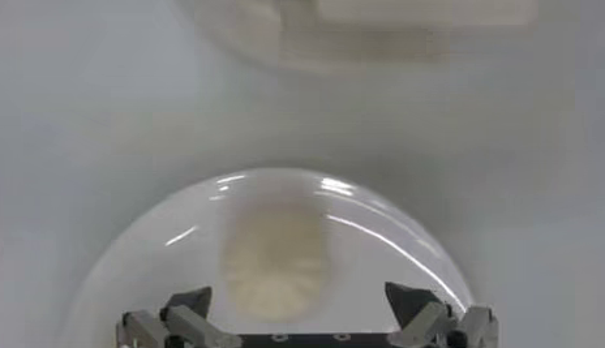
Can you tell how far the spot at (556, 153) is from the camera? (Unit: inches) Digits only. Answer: 14.0
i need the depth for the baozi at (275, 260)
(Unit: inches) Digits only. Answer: 12.5
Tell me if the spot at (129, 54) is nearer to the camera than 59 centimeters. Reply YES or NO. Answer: YES
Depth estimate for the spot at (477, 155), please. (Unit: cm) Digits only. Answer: 35.1
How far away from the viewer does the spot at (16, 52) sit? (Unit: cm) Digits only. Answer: 33.1
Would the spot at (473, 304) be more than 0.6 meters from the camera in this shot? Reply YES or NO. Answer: NO
